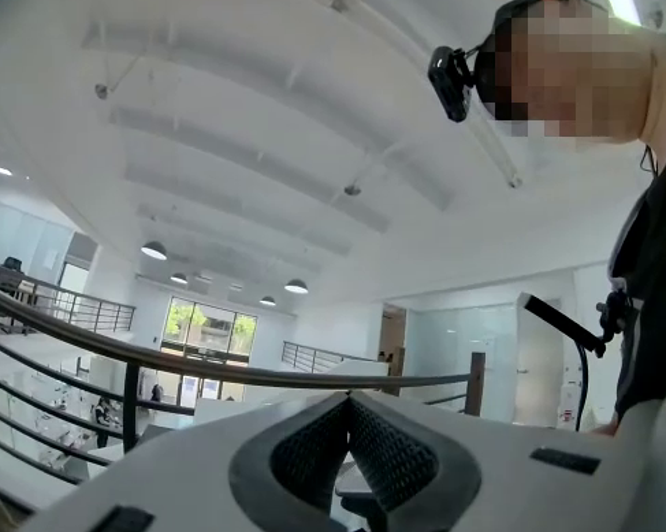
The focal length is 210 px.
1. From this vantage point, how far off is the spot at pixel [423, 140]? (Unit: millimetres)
2396 millimetres
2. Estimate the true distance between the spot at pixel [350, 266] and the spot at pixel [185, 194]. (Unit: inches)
164.8 inches
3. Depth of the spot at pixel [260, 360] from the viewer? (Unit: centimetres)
678.1 centimetres
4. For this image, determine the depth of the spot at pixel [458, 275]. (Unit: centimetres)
278.7 centimetres
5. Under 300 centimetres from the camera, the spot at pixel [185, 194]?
no
